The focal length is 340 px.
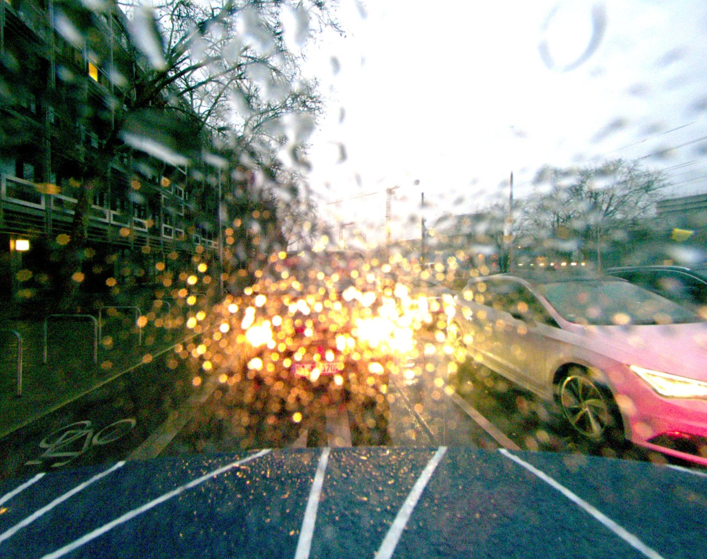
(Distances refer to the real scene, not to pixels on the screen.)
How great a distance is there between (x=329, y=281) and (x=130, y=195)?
75.7ft

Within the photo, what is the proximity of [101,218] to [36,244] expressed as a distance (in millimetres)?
3784

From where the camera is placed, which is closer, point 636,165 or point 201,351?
point 201,351

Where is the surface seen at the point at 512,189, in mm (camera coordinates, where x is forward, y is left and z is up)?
(18159, -8008, 4571)

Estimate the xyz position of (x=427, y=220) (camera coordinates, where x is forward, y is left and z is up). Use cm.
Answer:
(3786, -777, 634)

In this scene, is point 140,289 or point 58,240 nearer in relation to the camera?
point 58,240

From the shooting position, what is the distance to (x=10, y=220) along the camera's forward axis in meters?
14.2

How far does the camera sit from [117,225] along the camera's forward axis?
20648 millimetres

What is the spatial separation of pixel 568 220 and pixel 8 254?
68.2m

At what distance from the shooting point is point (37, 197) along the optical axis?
15572mm

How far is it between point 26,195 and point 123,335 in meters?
12.5

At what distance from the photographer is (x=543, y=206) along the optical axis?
196ft

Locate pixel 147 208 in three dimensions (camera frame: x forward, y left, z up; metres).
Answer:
(24.74, 15.70, 5.40)

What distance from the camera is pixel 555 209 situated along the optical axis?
2551 inches

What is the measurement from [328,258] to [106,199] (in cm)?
2103

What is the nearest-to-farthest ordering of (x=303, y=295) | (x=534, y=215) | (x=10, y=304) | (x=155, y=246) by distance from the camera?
(x=303, y=295), (x=10, y=304), (x=155, y=246), (x=534, y=215)

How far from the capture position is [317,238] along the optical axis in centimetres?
6317

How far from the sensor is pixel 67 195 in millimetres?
18139

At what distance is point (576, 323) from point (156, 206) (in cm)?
3192

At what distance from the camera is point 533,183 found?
70687 millimetres

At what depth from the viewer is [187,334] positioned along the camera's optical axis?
9.33 m

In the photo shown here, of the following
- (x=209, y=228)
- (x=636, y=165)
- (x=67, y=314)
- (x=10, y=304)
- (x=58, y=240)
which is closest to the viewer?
(x=67, y=314)

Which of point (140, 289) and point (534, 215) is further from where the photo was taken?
point (534, 215)
